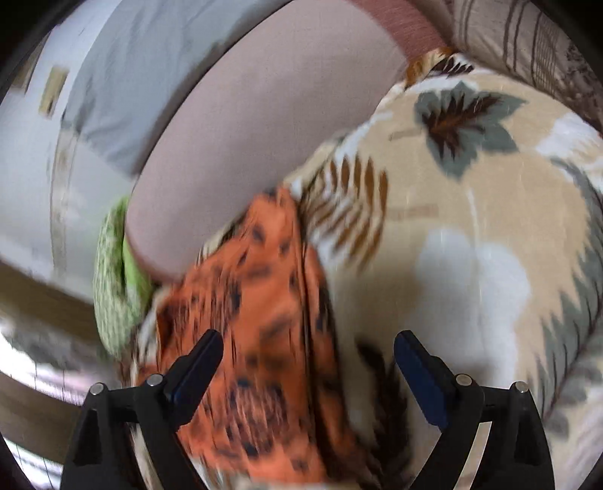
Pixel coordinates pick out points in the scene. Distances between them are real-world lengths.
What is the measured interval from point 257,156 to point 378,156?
0.180m

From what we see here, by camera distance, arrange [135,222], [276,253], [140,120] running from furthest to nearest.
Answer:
[135,222]
[140,120]
[276,253]

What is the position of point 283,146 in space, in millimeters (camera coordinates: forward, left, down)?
(291, 30, -165)

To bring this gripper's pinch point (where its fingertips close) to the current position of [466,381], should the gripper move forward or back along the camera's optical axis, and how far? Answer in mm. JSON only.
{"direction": "back", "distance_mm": 66}

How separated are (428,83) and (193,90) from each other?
14.11 inches

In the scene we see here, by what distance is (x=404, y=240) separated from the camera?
0.495 ft

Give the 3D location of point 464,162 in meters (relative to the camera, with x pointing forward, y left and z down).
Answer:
(0.132, -0.119, -0.077)

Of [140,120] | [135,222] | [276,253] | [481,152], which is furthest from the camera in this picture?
[135,222]

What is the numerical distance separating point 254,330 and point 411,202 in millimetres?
171

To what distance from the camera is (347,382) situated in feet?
0.491

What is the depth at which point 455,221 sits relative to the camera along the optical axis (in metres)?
0.127

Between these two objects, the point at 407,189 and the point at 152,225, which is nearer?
the point at 407,189

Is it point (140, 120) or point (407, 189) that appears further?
point (140, 120)

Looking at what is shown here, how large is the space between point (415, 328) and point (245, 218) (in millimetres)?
288

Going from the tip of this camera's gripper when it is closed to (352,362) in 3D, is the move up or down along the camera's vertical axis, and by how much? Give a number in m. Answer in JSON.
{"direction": "down", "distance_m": 0.032}

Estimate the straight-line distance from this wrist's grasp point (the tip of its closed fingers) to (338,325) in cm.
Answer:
4.8

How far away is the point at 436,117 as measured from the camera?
0.162 metres

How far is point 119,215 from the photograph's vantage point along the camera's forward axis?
56.8 centimetres

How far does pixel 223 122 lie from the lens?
0.888 ft

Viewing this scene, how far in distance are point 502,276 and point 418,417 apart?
9.5 centimetres

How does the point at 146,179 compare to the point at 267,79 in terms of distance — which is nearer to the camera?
the point at 267,79

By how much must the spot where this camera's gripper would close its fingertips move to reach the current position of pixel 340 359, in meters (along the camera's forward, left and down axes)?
(0.031, -0.025, 0.032)

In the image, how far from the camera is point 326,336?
0.171 meters

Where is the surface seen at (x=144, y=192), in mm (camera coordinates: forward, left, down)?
(361, 318, -143)

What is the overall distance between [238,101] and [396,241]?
0.917ft

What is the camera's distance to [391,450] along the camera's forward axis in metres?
0.106

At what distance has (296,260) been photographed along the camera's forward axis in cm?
20.3
